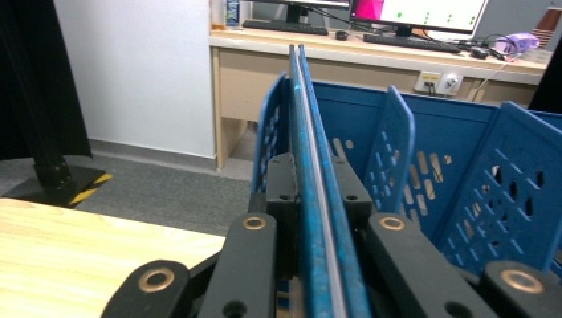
How far off is the desk near (386, 54) from the blue rack near (479, 192)?
1: 1.1 m 2: 0.5 m
1
The spot at (350, 53) and the blue rack near (479, 192): which is further from the camera?
1: the blue rack near (479, 192) 2: the spot at (350, 53)
2
Who's closer to the camera, the spot at (239, 179) or the desk near (386, 54)?
1: the spot at (239, 179) 2: the desk near (386, 54)
2
Straight-line distance, the spot at (37, 273) to the spot at (41, 153)?
1: 2.7 m 2: 0.6 m 3: 5.8 m 4: 1.2 m
4
I want to know how far the spot at (76, 138) is from the camera.
1: 2.5 m 2: 4.6 m 3: 8.5 m 4: 1.4 m
4
